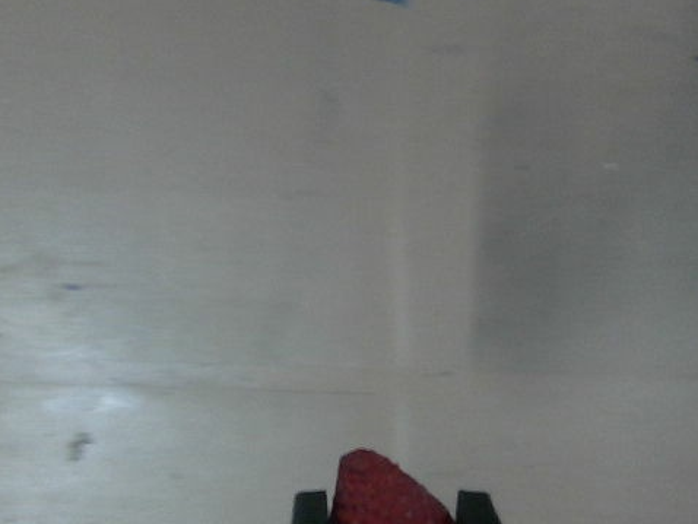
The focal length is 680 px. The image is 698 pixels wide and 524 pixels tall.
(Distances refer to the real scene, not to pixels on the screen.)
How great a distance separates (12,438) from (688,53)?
0.281 m

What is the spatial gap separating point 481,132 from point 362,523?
0.150 metres

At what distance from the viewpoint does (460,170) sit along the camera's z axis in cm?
24.2

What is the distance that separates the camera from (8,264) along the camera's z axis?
245mm

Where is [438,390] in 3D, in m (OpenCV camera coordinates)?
(0.033, 0.048, 0.251)

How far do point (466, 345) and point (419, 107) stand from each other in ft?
0.285

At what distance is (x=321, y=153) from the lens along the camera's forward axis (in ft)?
0.790

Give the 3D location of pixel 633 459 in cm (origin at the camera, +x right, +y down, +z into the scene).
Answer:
(10.7, 7.4, 25.4)

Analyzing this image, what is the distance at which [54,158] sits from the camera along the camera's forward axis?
0.241 m

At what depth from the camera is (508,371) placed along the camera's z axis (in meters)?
0.250

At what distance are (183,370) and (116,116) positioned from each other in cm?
9.4

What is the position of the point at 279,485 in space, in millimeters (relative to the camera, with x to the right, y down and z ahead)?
(-26, 85, 255)

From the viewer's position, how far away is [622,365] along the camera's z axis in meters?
0.250

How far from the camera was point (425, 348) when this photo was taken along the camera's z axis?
0.817 ft

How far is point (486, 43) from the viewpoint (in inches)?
9.31

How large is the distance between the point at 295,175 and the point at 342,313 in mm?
52

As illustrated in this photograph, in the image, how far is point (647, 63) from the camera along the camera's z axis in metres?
0.237

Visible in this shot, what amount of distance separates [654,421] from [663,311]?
0.137ft
